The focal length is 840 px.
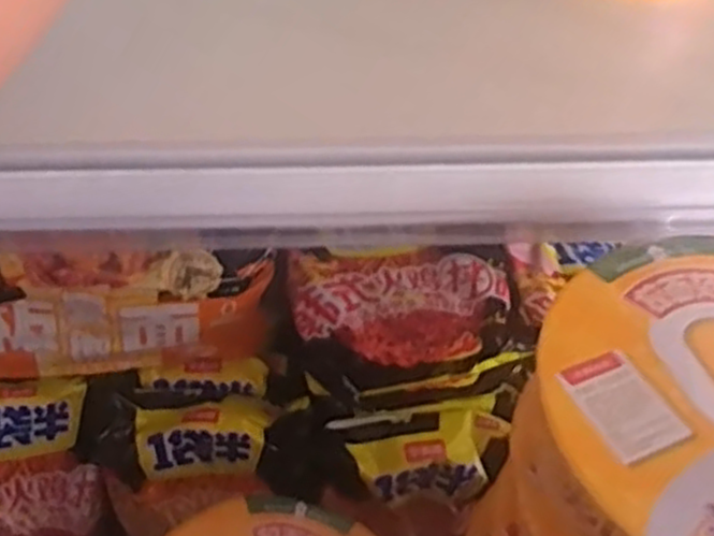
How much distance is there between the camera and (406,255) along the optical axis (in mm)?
604

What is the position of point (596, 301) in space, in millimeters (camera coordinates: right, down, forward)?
(97, 14, 358)

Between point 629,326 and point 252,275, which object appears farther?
point 252,275

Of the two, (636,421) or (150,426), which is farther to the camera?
(150,426)

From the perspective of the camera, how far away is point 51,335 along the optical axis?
1.815 ft

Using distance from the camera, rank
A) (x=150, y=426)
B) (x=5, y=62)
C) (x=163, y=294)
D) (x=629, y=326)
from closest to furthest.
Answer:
(x=5, y=62), (x=629, y=326), (x=163, y=294), (x=150, y=426)

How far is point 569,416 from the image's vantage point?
1.061 feet

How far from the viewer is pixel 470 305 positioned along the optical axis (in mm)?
566

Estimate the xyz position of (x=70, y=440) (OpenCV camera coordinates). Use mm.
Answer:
(-210, 127, 596)

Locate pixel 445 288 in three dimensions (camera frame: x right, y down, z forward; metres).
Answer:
(0.058, 0.014, 0.579)

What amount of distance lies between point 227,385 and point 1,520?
0.191 meters

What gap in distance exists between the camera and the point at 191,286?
533 mm

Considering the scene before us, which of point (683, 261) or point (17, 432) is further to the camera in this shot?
point (17, 432)

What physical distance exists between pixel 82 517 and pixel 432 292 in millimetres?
308

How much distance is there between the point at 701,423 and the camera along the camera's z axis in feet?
1.063

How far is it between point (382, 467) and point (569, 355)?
10.34 inches

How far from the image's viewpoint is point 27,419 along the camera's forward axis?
582 mm

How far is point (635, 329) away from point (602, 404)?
0.138 feet

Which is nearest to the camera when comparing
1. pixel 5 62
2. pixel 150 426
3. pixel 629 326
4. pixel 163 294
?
pixel 5 62

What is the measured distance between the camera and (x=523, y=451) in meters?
0.387

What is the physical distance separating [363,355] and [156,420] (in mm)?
169

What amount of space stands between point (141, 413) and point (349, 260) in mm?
186

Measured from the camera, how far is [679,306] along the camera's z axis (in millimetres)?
361
